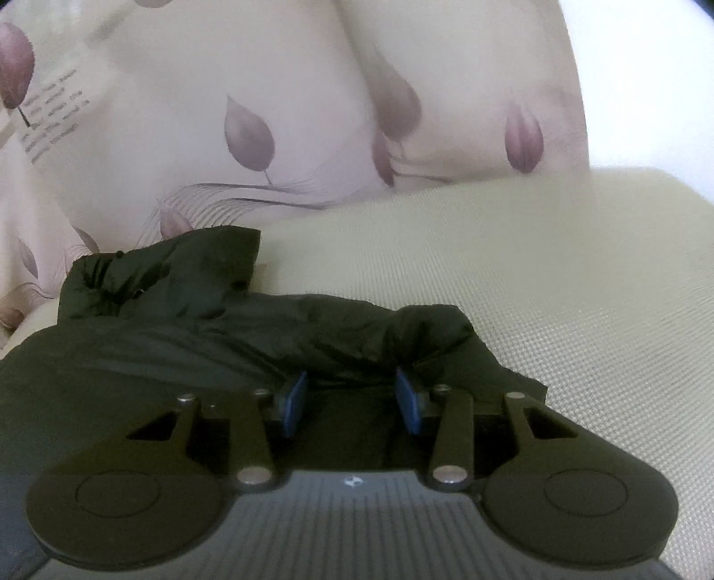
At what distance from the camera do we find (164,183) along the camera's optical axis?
0.32 m

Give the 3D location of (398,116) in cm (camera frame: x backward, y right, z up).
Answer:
(-29.4, 3.8, 19.1)

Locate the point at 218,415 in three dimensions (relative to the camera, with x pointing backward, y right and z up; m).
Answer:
(-0.079, -0.038, -0.029)

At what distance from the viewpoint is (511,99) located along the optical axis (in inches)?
10.15

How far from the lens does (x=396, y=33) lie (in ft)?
0.76

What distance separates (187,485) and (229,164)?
1.156ft

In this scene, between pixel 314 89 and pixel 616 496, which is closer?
pixel 616 496

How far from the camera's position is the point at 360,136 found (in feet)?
1.02

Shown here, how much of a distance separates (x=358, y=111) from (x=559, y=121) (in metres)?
0.21

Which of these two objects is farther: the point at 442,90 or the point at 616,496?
the point at 442,90

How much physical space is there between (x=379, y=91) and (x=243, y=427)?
12.53 inches

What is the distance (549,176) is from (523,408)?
0.31 metres

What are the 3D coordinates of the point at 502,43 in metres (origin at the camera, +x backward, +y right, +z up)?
(-0.217, 0.134, 0.248)

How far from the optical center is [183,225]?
360 mm

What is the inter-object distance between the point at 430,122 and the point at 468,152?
0.05 meters

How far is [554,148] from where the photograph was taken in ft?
0.90

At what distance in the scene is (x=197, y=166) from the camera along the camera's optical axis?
0.32 m

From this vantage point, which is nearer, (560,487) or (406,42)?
(560,487)

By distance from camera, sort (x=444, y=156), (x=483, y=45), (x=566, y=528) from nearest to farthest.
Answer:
(x=566, y=528) → (x=483, y=45) → (x=444, y=156)

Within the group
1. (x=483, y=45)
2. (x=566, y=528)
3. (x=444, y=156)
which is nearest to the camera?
(x=566, y=528)

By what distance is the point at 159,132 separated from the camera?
0.28m

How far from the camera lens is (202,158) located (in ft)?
1.02

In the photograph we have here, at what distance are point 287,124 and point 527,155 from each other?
0.25 metres
